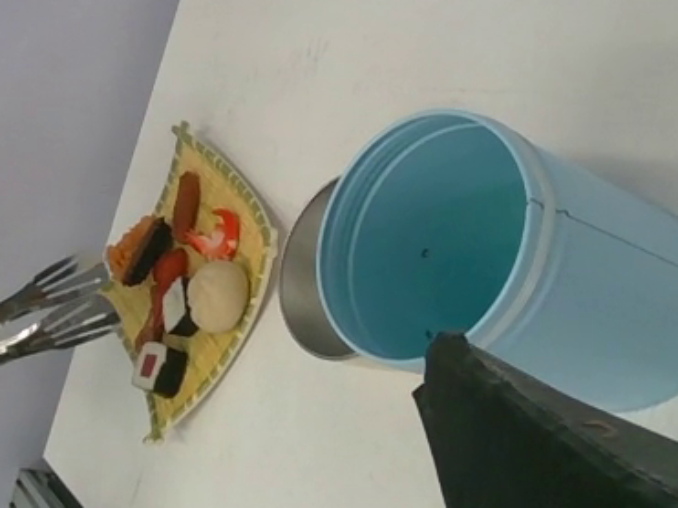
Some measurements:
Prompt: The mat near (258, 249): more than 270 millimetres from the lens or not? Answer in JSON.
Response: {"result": true}

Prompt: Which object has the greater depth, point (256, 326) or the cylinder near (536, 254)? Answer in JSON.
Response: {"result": "point (256, 326)"}

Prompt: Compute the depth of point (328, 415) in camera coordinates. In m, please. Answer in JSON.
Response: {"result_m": 0.548}

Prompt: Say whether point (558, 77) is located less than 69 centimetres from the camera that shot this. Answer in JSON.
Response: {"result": true}

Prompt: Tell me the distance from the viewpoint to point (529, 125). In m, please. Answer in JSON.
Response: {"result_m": 0.489}

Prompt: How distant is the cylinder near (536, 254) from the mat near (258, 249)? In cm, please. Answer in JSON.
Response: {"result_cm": 36.3}

